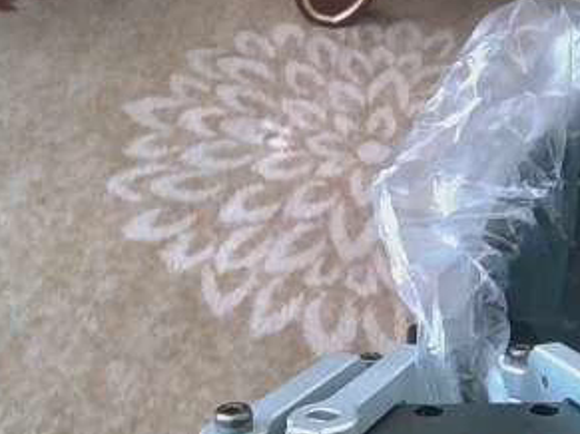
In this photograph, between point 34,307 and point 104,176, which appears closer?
point 34,307

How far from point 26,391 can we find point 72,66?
0.344 metres

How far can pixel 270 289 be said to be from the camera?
2.033 ft

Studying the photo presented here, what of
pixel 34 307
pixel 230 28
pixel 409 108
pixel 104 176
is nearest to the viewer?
pixel 34 307

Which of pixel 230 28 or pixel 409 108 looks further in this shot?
pixel 230 28

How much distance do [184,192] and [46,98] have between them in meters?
0.172

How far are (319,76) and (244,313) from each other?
295 millimetres

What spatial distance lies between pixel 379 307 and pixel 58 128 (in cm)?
32.9

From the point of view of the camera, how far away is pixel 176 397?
22.00 inches

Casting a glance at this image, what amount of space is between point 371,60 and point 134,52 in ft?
0.782

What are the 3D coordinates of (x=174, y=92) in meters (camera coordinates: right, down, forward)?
(-0.108, -0.119, 0.770)

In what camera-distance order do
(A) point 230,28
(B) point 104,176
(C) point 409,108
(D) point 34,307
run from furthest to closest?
(A) point 230,28 → (C) point 409,108 → (B) point 104,176 → (D) point 34,307

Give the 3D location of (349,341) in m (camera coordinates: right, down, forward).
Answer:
(0.045, 0.091, 0.589)

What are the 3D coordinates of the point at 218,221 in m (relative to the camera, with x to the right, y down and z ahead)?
(-0.057, 0.003, 0.664)

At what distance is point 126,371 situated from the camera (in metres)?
0.572

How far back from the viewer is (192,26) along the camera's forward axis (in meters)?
0.844

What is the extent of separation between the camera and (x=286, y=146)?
72.8 cm

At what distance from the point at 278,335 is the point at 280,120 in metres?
0.238

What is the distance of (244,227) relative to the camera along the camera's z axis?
66.0cm

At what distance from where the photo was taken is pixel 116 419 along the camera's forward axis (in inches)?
21.60

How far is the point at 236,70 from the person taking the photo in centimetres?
79.6

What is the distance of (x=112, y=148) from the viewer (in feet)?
2.349
